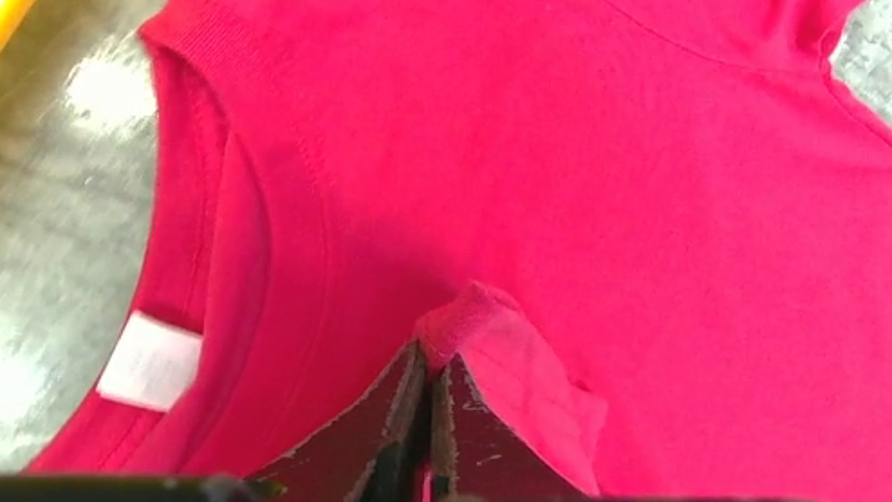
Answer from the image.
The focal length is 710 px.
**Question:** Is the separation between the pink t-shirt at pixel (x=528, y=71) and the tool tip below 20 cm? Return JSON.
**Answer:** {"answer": true}

